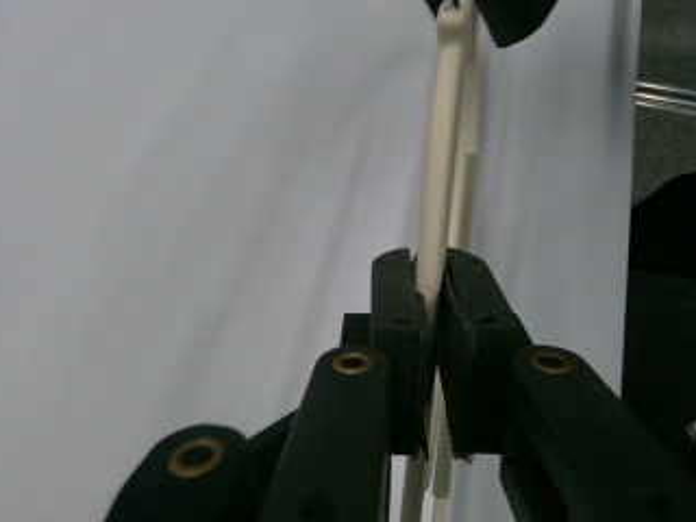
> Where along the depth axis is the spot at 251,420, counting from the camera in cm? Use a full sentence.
From the viewpoint of this photo, the spot at 251,420 is 21.3 cm away.
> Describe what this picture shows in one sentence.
A black gripper holds a long, thin cream-colored rod over a plain white surface, with another dark gripper-like part at the top edge.
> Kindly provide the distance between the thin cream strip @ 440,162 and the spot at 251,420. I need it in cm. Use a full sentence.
The actual distance between the thin cream strip @ 440,162 and the spot at 251,420 is close to 16.7 cm.
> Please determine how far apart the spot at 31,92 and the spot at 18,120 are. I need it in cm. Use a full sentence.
The real-world distance between the spot at 31,92 and the spot at 18,120 is approximately 2.6 cm.
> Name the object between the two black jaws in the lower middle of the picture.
It is a long, thin cream-colored rod or stick.
